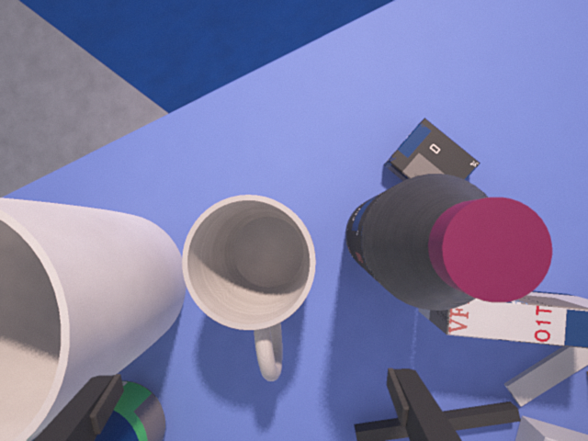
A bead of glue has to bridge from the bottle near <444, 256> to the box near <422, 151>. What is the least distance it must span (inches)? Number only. 0.4
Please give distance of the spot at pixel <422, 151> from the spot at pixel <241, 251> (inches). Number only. 6.1
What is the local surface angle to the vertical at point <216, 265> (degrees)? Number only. 6
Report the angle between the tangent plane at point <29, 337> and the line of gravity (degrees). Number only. 3
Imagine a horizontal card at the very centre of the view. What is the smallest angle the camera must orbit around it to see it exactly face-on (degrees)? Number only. 4
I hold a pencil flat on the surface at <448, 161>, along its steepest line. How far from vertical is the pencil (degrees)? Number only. 90
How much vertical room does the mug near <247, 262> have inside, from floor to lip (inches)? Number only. 3.1
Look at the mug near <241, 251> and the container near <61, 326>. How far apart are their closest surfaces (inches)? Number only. 1.1
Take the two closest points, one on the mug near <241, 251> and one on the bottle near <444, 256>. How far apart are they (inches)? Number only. 0.9
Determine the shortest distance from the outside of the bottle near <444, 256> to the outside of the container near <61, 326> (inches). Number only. 5.0
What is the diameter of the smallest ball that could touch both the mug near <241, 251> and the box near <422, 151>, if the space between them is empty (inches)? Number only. 3.1
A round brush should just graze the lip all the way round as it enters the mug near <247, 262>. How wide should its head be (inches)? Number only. 2.7
